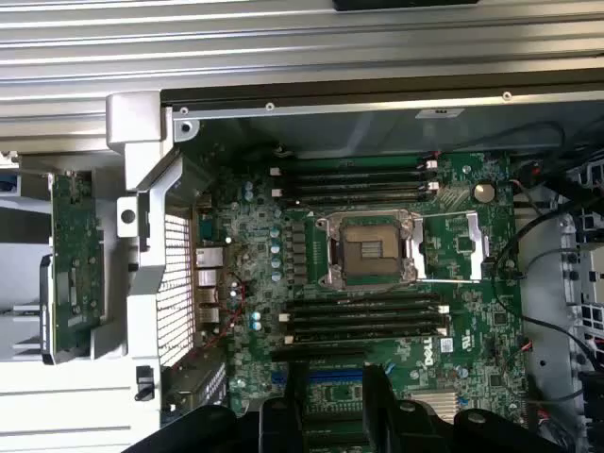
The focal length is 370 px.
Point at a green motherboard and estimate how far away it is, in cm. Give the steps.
Pixel: (313, 235)
Edges: (222, 310), (492, 293)
Apparent size = sqrt((492 - 222)**2 + (310 - 293)**2) = 271 px
Real size ~ 25.8 cm
Distance = focal length * real size / apparent size = 370 * 25.8 / 271 = 35.2 cm
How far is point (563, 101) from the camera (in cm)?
21.5
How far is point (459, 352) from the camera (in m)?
0.35
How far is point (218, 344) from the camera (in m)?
0.35
